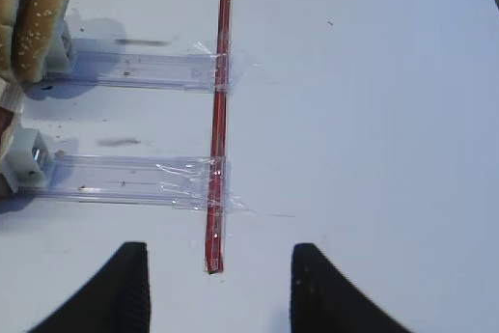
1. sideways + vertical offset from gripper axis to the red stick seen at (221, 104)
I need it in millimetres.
right by 3 millimetres; down by 37 millimetres
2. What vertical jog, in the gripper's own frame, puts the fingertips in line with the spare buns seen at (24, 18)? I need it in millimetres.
up by 31 millimetres
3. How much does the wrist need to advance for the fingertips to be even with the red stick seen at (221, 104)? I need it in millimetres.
about 254 millimetres
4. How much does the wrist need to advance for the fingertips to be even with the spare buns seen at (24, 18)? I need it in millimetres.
about 234 millimetres
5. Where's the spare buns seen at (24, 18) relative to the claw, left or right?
left
